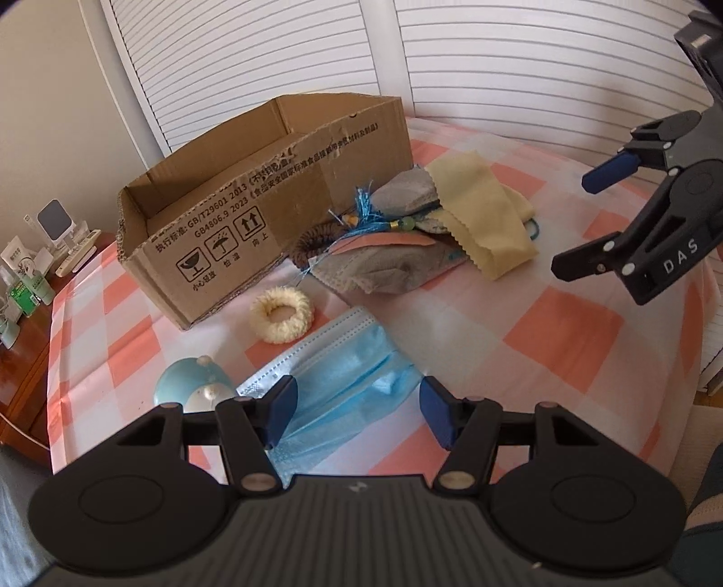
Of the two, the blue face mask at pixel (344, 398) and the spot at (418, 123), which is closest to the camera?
blue face mask at pixel (344, 398)

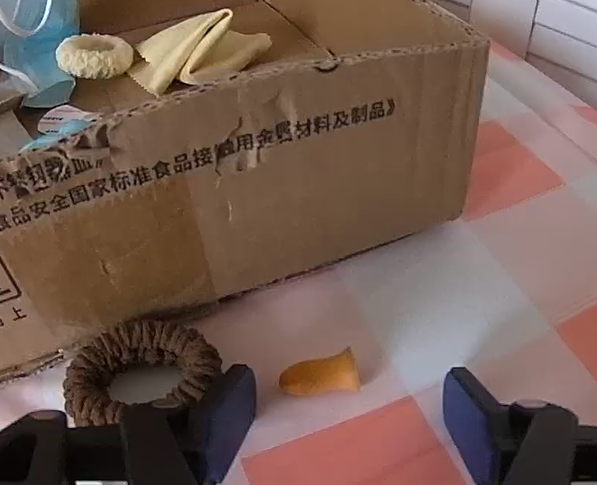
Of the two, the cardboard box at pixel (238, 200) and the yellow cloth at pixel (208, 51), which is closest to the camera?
cardboard box

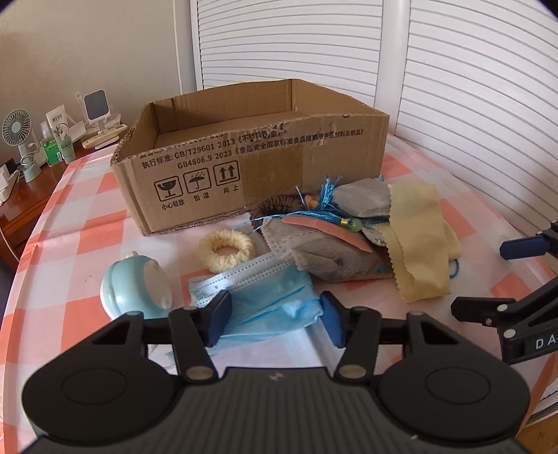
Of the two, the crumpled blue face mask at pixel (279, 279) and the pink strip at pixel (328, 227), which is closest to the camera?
crumpled blue face mask

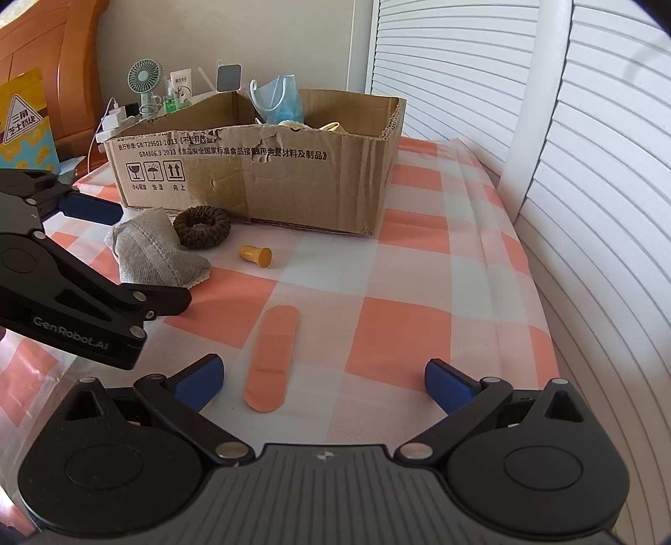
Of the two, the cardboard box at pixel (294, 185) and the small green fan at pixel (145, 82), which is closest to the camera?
cardboard box

